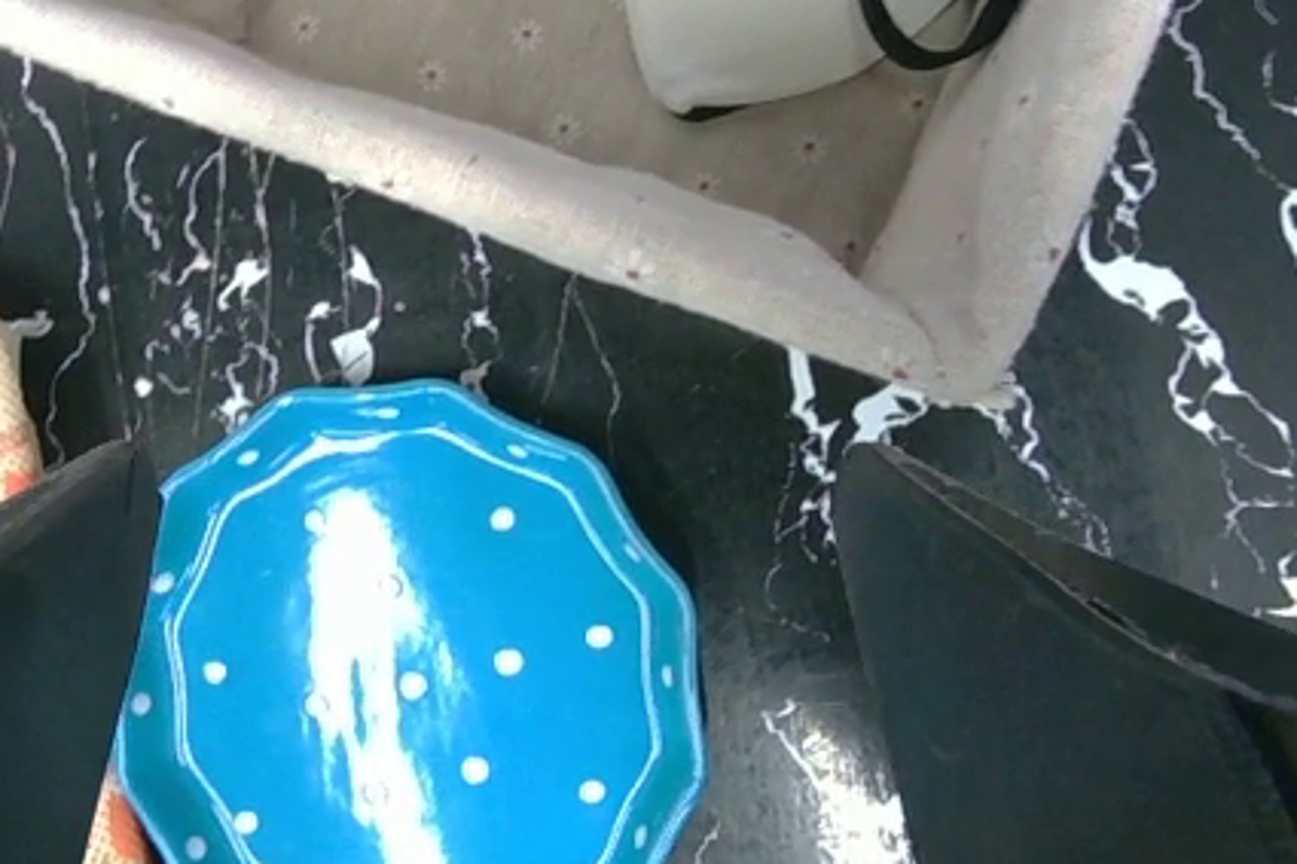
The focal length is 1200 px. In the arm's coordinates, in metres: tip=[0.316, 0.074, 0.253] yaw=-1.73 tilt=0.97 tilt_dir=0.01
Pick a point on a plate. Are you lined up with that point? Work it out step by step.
Plate: at (410, 740)
Where the gripper would land if lowered straight down: (683, 432)
Error right in the picture ≈ -0.089 m
Error up in the picture ≈ -0.098 m
Picture right, in the arm's axes = (cos(yaw), sin(yaw)) = (cos(-1.73), sin(-1.73)) = (-0.159, -0.987)
Picture up, in the arm's axes = (-sin(yaw), cos(yaw)) = (0.987, -0.159)
Move = error right × picture right + error up × picture up = -0.089 × (-0.159, -0.987) + (-0.098) × (0.987, -0.159) = (-0.083, 0.103) m
Goal = tip + move = (0.316, 0.074) + (-0.083, 0.103) = (0.233, 0.177) m
Length of the move = √((-0.083)² + 0.103²) = 0.132 m
Lined up (within 0.02 m)? 0.132 ≥ 0.02, so no
